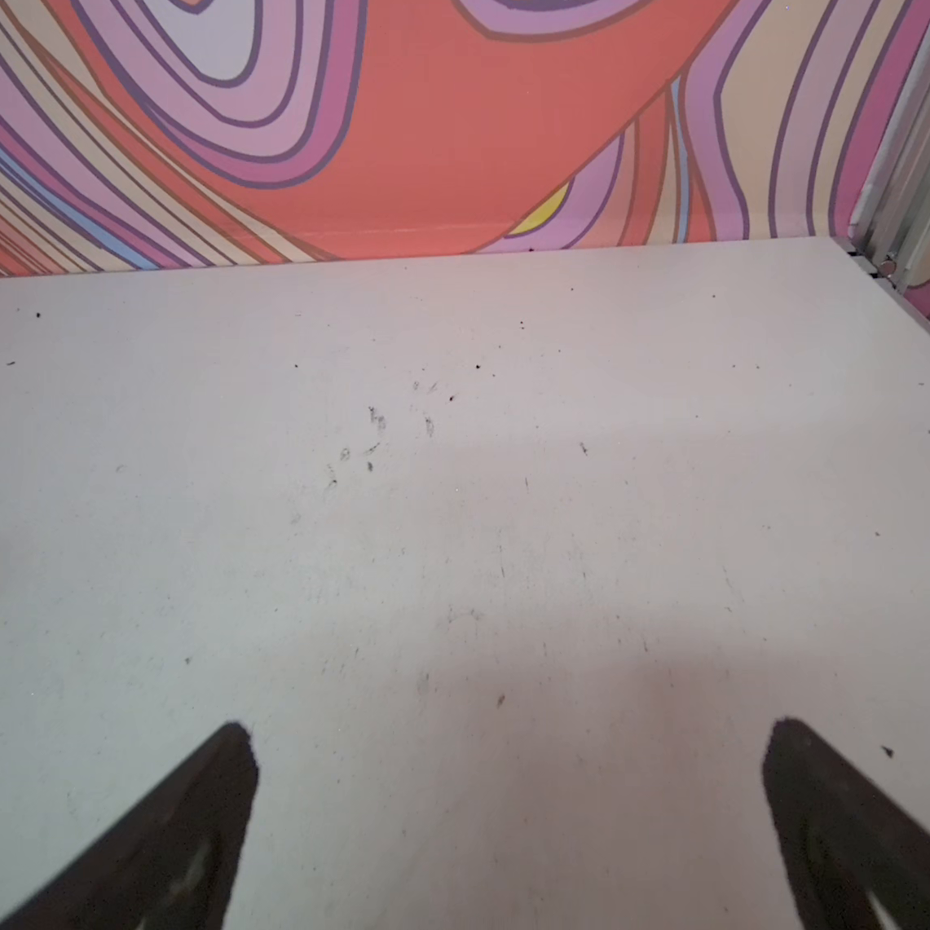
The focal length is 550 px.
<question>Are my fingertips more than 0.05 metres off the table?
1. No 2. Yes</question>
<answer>2</answer>
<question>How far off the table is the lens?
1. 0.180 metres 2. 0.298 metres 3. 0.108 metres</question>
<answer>1</answer>
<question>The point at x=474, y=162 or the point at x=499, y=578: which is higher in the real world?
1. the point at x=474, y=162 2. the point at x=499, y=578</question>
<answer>1</answer>
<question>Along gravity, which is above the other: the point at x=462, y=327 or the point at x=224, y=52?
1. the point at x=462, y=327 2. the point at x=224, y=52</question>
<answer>2</answer>
